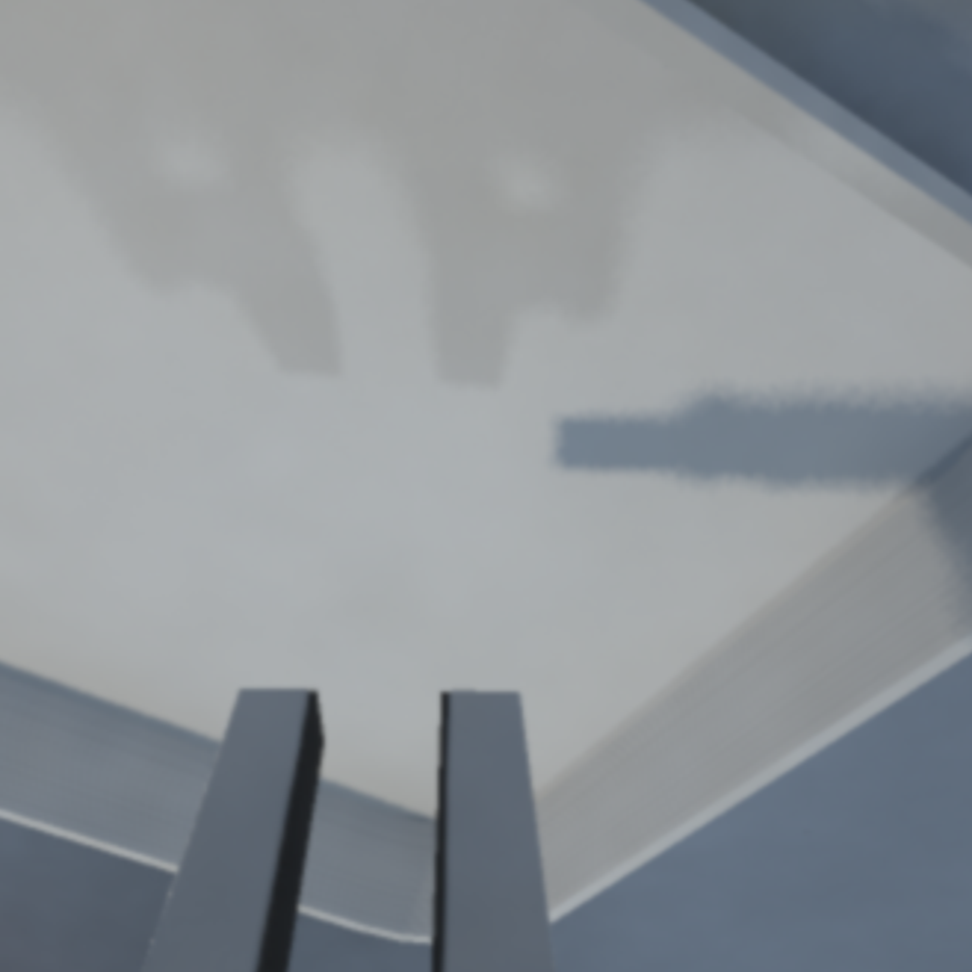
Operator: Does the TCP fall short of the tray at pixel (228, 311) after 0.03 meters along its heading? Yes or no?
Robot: Yes
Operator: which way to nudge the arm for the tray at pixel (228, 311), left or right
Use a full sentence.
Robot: The side of the gripper that the tray at pixel (228, 311) is on is the left.
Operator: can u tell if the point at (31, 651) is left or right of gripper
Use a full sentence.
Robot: Aligning the TCP with the point at (31, 651) requires a shift to the left.
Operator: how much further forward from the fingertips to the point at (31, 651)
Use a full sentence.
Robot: Projected onto the approach axis, the distance from the fingertips to the point at (31, 651) comes to 0.070 meters.
